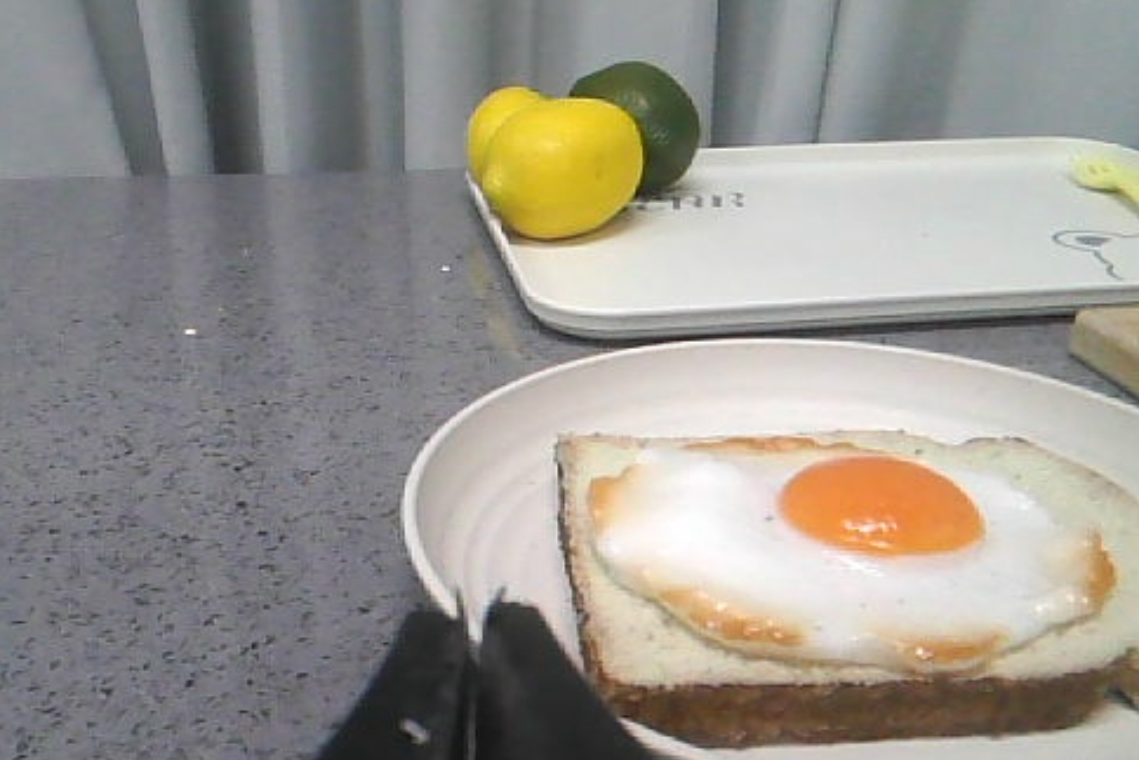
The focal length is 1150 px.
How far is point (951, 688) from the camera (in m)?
0.21
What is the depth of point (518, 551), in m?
0.28
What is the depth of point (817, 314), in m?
0.42
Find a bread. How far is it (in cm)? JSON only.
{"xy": [664, 676], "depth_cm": 21.5}
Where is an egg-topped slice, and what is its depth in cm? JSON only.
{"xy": [801, 549], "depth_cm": 24.0}
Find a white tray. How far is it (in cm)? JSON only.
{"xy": [796, 236], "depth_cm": 53.8}
